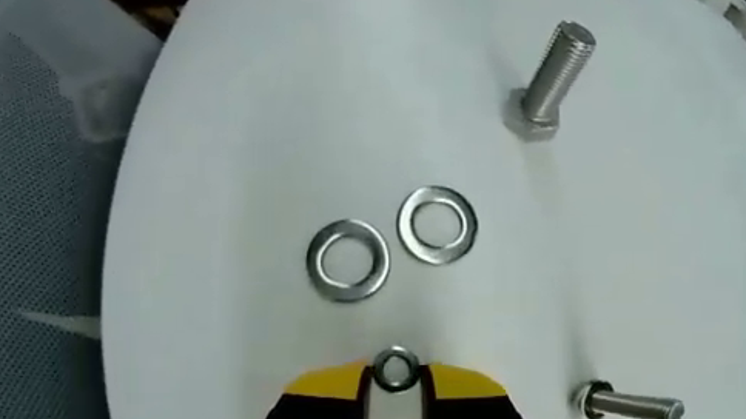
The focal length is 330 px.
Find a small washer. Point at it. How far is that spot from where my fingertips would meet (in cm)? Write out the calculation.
Where the fingertips would meet: pixel (391, 372), depth ≈ 12.5 cm
Small washer: pixel (333, 290), depth ≈ 13.5 cm
Ahead = object depth − fingertip depth = 13.5 − 12.5 = 1.0 cm
Right of the fingertips ≈ -2.4 cm
Down from the fingertips ≈ -3.3 cm
Straight-line distance = √(ahead² + right² + down²) = √(1.0² + (-2.4)² + (-3.3)²) = 4.2 cm
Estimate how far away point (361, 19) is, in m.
0.199
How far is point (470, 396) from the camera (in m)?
0.082
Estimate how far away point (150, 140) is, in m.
0.167
